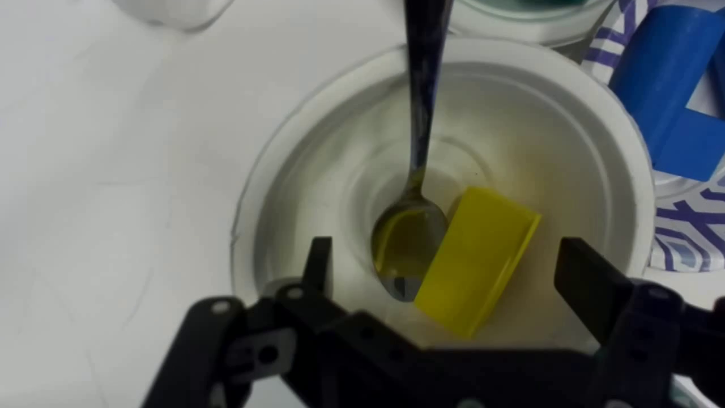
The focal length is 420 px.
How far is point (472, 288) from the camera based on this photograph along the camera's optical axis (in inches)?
6.84

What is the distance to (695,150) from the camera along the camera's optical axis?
0.196 meters

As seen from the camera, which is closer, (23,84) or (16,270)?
(23,84)

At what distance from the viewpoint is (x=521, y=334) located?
0.583ft

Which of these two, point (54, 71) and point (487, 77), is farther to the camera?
point (54, 71)

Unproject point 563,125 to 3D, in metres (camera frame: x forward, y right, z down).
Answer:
(0.150, 0.071, -0.029)

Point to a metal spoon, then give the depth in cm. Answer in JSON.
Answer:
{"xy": [408, 243], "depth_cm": 17.9}

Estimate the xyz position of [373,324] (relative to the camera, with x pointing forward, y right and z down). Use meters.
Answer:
(0.094, 0.002, 0.027)

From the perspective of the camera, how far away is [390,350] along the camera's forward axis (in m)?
0.086

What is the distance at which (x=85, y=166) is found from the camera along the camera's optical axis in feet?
0.563

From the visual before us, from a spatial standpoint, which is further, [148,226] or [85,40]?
[148,226]

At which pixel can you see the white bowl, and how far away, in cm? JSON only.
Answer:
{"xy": [631, 170], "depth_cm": 14.9}

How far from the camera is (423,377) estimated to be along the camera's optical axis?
0.250 ft

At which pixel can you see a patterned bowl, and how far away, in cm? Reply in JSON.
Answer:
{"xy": [687, 226], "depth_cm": 20.7}

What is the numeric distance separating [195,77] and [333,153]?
0.207 ft

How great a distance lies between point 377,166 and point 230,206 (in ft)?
0.223

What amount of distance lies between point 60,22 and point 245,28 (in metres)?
0.066

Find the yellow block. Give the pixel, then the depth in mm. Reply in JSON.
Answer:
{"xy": [479, 260], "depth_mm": 171}

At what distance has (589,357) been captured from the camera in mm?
94

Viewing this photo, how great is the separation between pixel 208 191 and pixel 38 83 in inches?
2.88

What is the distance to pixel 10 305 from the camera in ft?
0.617
